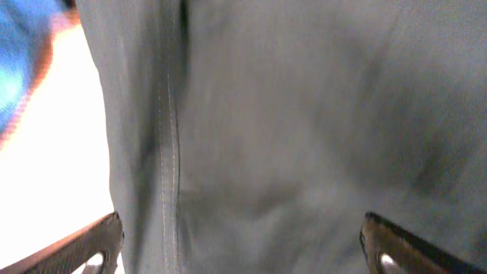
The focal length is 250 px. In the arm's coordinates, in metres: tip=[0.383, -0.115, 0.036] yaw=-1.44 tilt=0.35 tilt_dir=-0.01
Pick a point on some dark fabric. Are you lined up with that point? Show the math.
Dark fabric: at (329, 99)
Spot straight below the gripper: (237, 187)
Offset right in the picture ~ 0.050 m
Offset up in the picture ~ 0.050 m
Picture right, in the arm's axes = (cos(yaw), sin(yaw)) = (cos(-1.44), sin(-1.44)) = (0.130, -0.991)
Picture up, in the arm's axes = (-sin(yaw), cos(yaw)) = (0.991, 0.130)
Move = offset right * picture right + offset up * picture up = 0.050 * (0.130, -0.991) + 0.050 * (0.991, 0.130) = (0.056, -0.043) m
New position = tip + move = (0.383, -0.115) + (0.056, -0.043) = (0.439, -0.158) m
Length of the move = sqrt(0.056**2 + (-0.043)**2) = 0.071 m
Lined up (within 0.02 m)? 0.071 >= 0.02, so no
